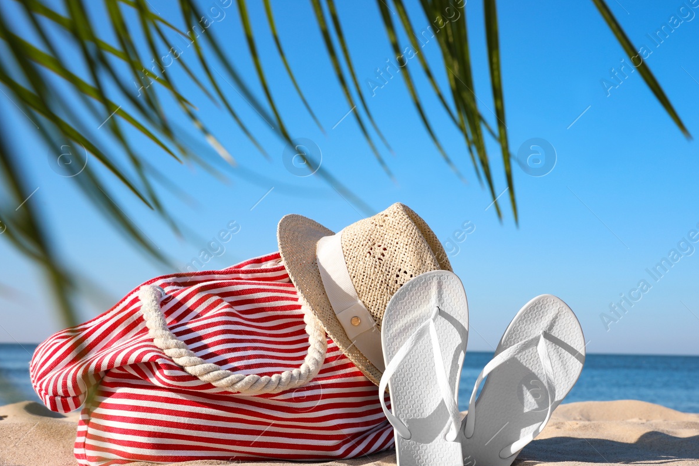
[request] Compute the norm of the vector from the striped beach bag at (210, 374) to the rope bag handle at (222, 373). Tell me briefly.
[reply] Approximately 1.2 cm.
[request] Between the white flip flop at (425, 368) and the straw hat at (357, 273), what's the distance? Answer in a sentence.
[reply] They're about 15.4 cm apart.
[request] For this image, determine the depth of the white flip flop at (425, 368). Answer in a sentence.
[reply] I'd estimate 100.8 cm.
